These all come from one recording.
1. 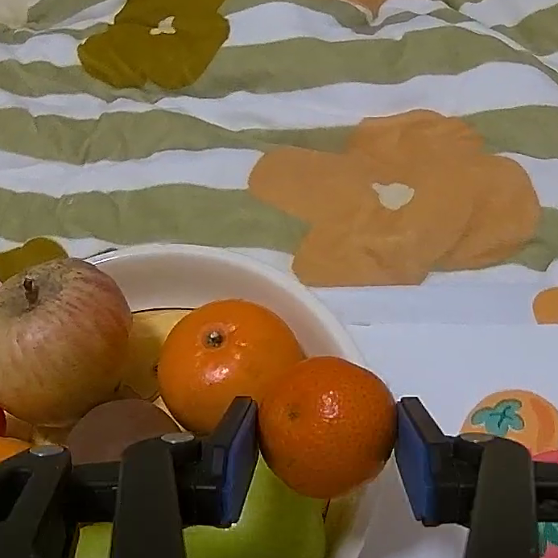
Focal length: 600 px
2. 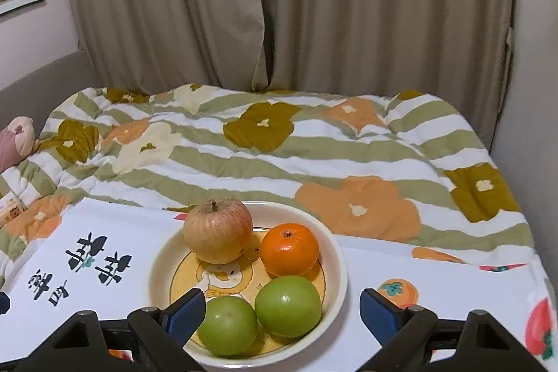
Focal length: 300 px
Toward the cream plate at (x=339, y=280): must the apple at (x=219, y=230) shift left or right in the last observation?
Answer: right
